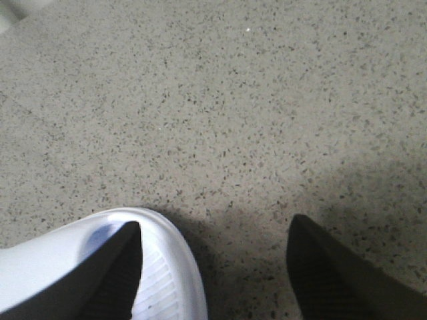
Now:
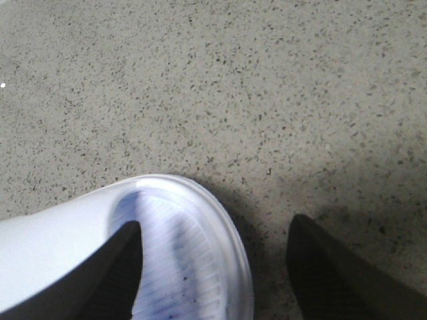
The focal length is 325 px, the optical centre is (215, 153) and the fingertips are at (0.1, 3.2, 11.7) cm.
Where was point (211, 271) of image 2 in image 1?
[172, 299]
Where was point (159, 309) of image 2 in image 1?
out of view
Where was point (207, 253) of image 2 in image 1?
[169, 282]
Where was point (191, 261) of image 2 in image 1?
[155, 290]
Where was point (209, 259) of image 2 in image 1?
[171, 288]
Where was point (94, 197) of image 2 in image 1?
[69, 230]
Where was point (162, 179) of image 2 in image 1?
[131, 213]
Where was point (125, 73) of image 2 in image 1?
[105, 110]
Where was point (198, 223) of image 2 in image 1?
[162, 255]
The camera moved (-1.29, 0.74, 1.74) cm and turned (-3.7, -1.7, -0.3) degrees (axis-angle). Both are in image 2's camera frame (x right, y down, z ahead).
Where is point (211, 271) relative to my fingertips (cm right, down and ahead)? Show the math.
Match in image 1: (172, 299)
Lens distortion: small
With the camera's turn undone = (172, 299) rotated by (3.7, 1.7, 0.3) degrees = (182, 274)
Parallax in x = 182 - 211 = -29 px
Pixels from centre = 182 - 215 = -33 px
Depth = (focal length * move right - pixels from centre * move ahead) / parallax = (325 * (-1.29) - (-33) * 1.74) / (-29) = (-419.25 - (-57.42)) / (-29) = -361.83 / (-29) = 12.5 cm
Right of the camera = (x - centre x) * depth / focal length = (211 - 215) * 12.5 / 325 = -0.2 cm
Down from the camera = (y - centre y) * depth / focal length = (271 - 153) * 12.5 / 325 = 4.5 cm
Offset = (right, down, depth) - fingertips = (-0.2, 4.5, 12.5) - (0.1, 3.2, 11.7) = (-0.3, 1.3, 0.8) cm
Would the fingertips close on that exact spot? maybe
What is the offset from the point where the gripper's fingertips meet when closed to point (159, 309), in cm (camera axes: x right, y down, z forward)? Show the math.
Match in image 1: out of view, so can't triangulate
Depth by eye: about 13.2 cm
Right of the camera = (x - centre x) * depth / focal length = (159 - 215) * 13.2 / 325 = -2.3 cm
Down from the camera = (y - centre y) * depth / focal length = (309 - 153) * 13.2 / 325 = 6.3 cm
Offset = (right, down, depth) - fingertips = (-2.3, 6.3, 13.2) - (0.1, 3.2, 11.7) = (-2.4, 3.1, 1.5) cm
Would the fingertips close on that exact spot? no
